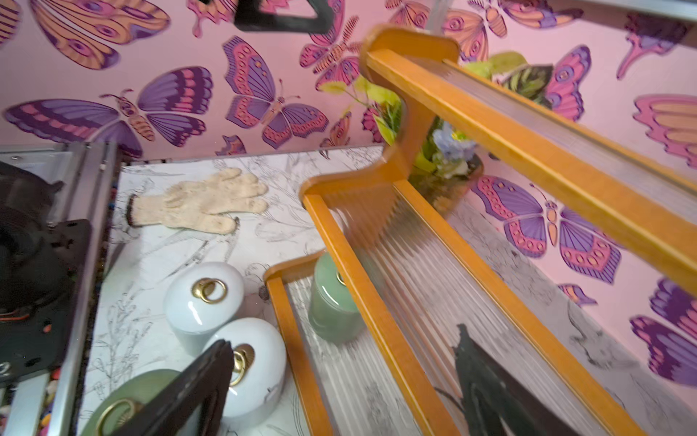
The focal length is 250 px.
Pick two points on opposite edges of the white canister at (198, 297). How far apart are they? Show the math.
Actual size ≈ 7.1 cm
Edge pixels: (176, 277), (225, 323)
Apparent size = √((225 − 176)² + (323 − 277)²) = 67 px
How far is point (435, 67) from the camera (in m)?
0.213
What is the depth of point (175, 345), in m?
0.286
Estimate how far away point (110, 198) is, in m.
0.423
